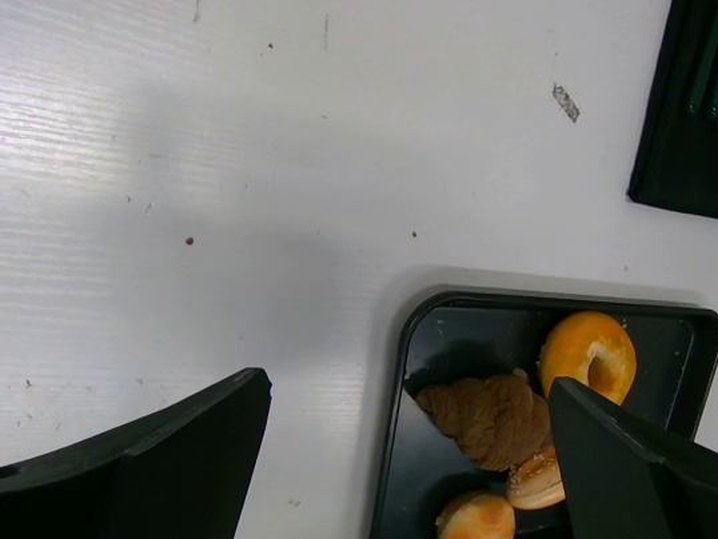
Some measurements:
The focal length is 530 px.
The along-axis distance from the fingertips to the black tray at <461, 334> works out to 15cm.
To center on the black tray at <461, 334>, the arm must translate right.
